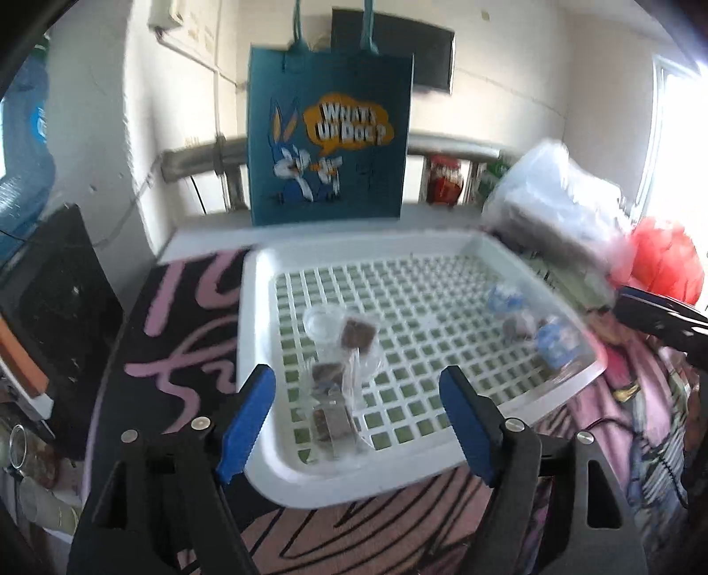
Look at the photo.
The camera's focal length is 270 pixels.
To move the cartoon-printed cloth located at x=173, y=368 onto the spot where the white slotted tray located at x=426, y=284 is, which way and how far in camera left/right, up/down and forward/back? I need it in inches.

right 9.2, up 2.9 and forward 3.8

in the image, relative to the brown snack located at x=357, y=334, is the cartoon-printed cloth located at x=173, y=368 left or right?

left

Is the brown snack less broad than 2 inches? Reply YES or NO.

YES

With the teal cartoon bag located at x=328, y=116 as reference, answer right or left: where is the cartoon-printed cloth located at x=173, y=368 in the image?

left

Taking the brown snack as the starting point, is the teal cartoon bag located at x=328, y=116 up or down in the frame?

up

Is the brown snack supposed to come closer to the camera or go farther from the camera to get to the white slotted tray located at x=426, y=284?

farther

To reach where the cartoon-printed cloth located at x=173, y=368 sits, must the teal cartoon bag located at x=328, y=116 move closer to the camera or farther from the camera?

closer

